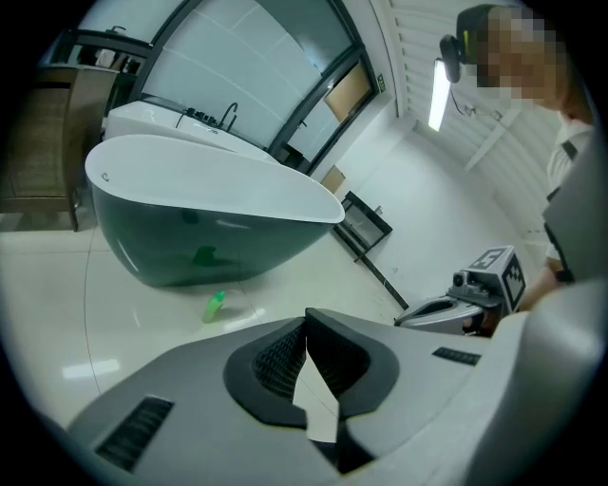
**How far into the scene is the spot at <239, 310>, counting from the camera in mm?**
655 mm or so.

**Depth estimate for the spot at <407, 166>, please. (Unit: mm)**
Somewhere near 2092 mm.

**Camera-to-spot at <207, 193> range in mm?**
Close to 713 mm.

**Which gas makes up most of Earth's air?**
Nitrogen

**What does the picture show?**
A fisheye view past dark gripper jaws shows a green and white bathtub on a shiny tiled floor, with a small green bottle in front of it and a person holding another device at the right.

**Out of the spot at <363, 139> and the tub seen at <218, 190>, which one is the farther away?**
The spot at <363, 139> is the farther one.

